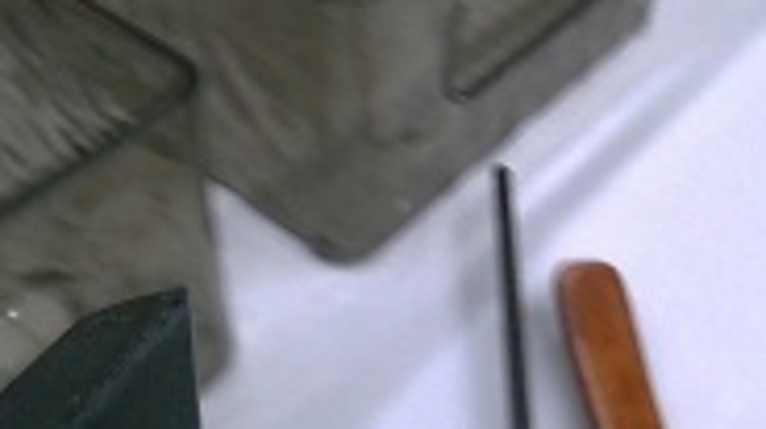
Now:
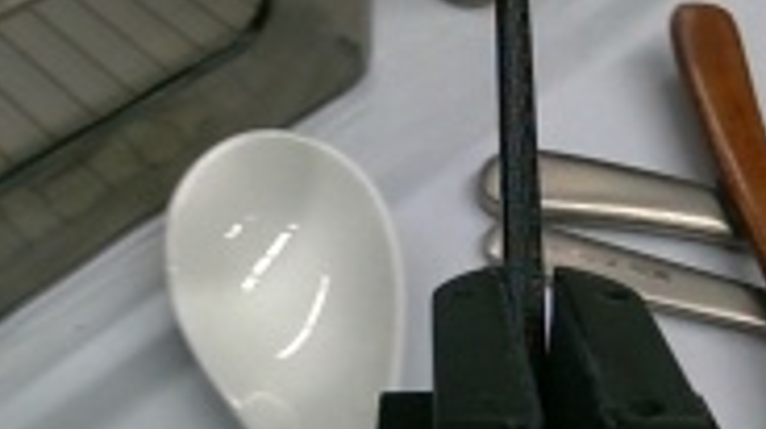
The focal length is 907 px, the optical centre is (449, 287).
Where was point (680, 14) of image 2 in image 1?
[564, 276]
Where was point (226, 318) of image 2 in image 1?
out of view
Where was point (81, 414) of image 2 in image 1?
out of view
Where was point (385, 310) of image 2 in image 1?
out of view
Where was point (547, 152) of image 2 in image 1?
out of view
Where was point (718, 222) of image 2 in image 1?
out of view
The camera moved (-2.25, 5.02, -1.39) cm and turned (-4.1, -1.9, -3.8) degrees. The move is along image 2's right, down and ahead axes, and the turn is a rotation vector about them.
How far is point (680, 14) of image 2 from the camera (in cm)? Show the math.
Same point in image 1: (564, 276)
Lens distortion: small
With the camera's turn undone = (564, 276) rotated by (4.1, 1.9, 3.8) degrees = (598, 219)
Disparity in y = 219 − 14 = 205 px
Pixels from centre = 219 − 287 = -68 px
Depth = (focal length × move down − pixels from centre × move ahead) / disparity = (907 × 5.02 − (-68) × (-1.39)) / 205 = (4553.14 − 94.52) / 205 = 4458.62 / 205 = 21.7 cm
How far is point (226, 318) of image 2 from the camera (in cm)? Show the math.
Same point in image 1: out of view, so can't triangulate
Estimated depth ≈ 16.2 cm
